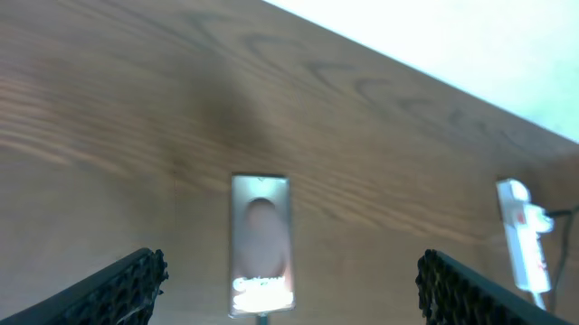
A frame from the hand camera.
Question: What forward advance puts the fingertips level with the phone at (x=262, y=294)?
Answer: 16.7 cm in the pointing direction.

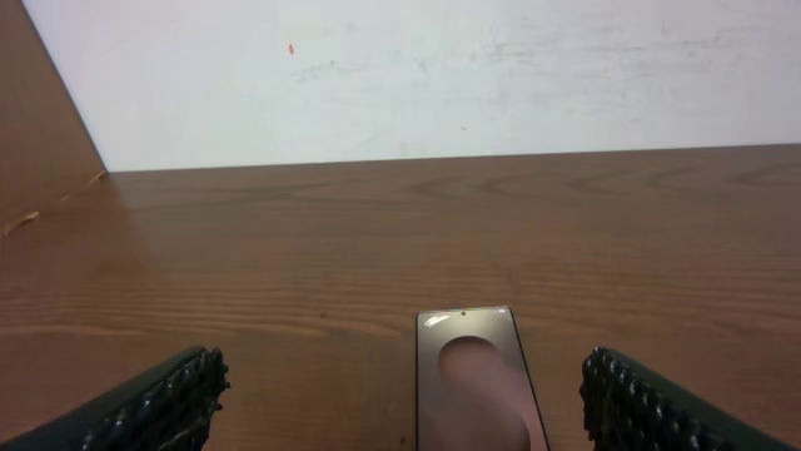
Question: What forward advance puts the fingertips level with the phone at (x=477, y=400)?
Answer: 11.8 cm in the pointing direction.

